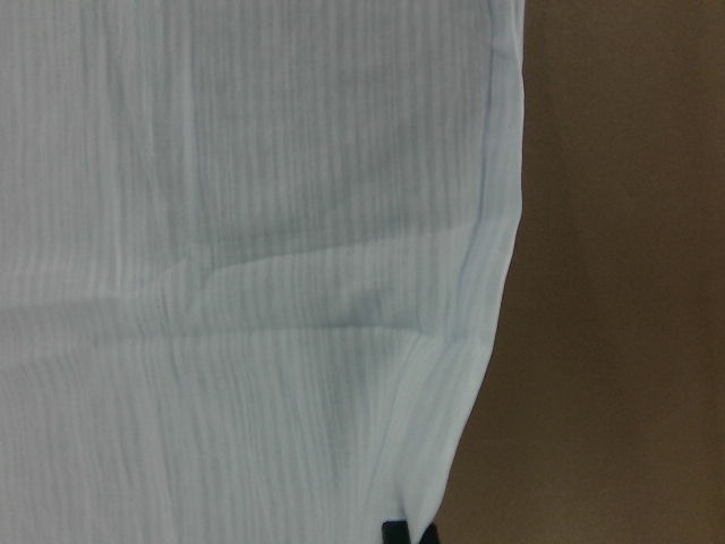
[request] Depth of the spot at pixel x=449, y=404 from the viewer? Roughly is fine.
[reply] Estimated at 198 mm.
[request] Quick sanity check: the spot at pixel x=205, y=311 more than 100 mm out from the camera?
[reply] Yes
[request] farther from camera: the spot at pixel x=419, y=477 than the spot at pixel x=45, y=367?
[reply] No
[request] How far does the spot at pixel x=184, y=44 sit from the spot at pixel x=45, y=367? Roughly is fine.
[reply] Estimated: 147 mm.
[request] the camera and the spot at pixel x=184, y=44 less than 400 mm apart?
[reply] Yes
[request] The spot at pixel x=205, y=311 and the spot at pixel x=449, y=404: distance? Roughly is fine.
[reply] Straight line: 104 mm.
